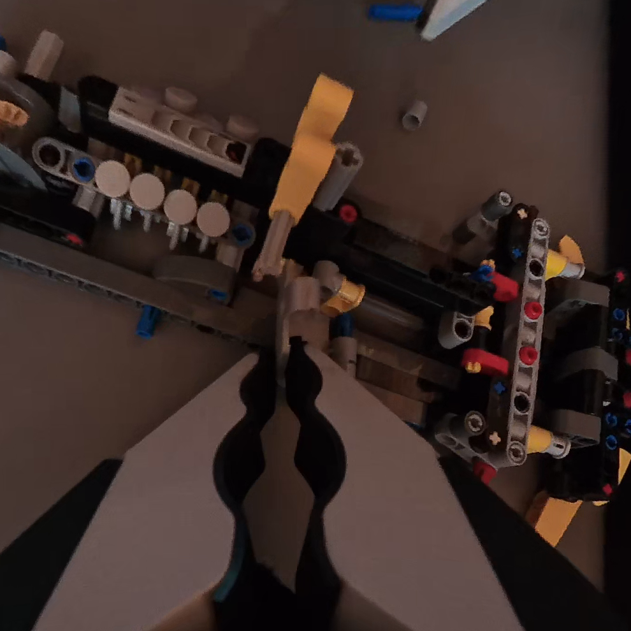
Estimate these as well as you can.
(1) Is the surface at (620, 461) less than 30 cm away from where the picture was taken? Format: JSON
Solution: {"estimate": true}
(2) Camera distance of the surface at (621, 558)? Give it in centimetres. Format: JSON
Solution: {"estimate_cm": 17.6}
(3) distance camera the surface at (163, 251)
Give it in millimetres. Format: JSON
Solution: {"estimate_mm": 160}
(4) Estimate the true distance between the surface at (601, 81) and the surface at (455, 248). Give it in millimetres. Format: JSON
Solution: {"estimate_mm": 139}
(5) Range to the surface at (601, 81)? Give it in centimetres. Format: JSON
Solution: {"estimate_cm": 28.2}
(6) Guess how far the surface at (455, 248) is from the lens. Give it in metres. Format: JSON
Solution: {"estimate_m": 0.207}
